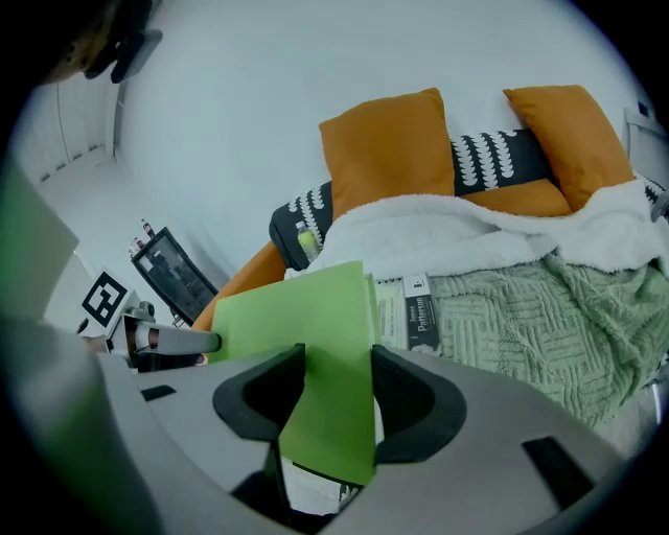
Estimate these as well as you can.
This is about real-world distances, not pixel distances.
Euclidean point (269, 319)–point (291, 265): 662 mm
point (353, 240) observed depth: 378 mm
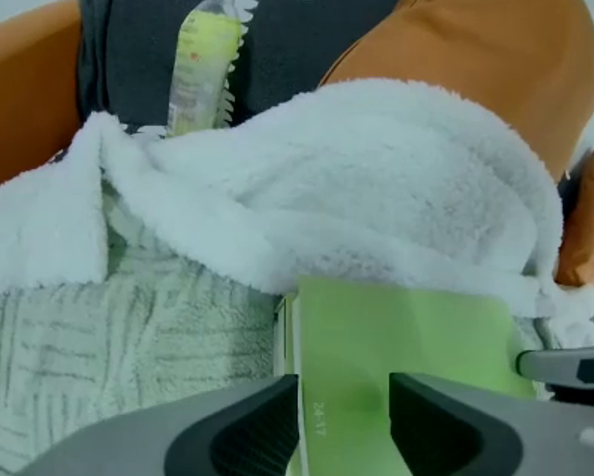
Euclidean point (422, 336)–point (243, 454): 114 mm
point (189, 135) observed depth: 198 mm
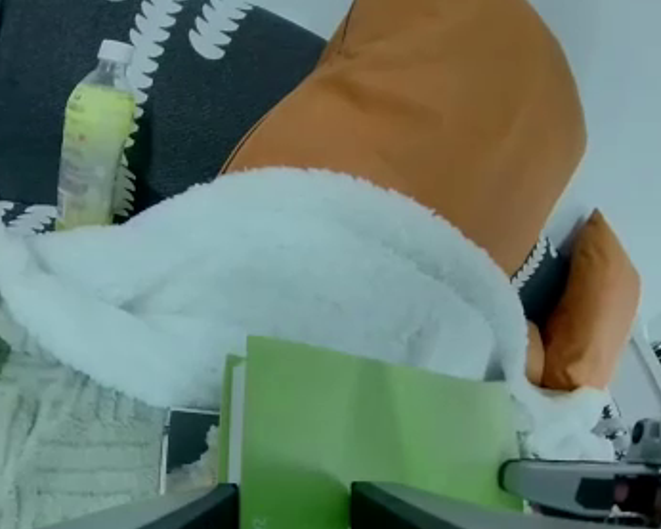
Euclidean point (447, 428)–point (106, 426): 201 mm
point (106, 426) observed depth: 127 mm
